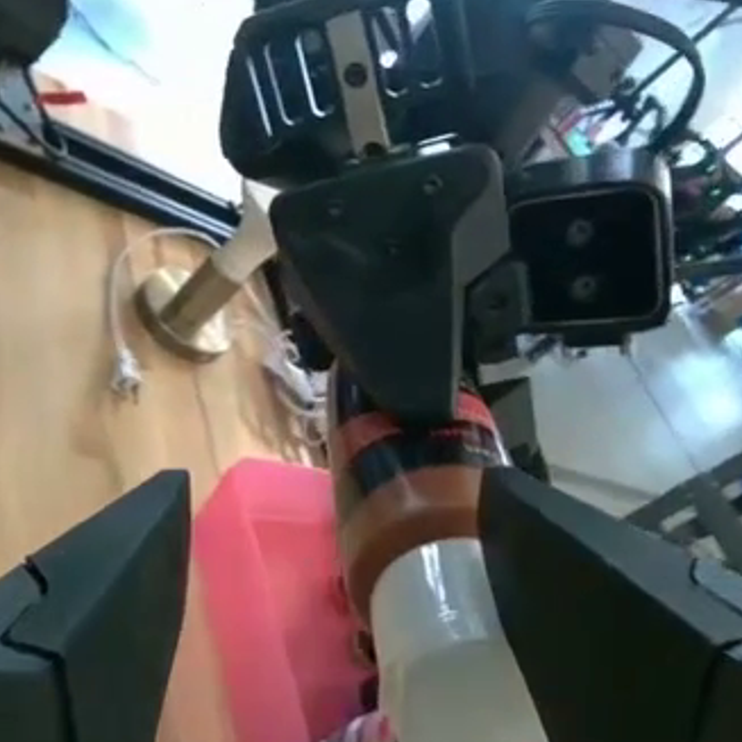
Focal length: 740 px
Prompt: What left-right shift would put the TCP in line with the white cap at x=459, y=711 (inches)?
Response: 0.5 in right

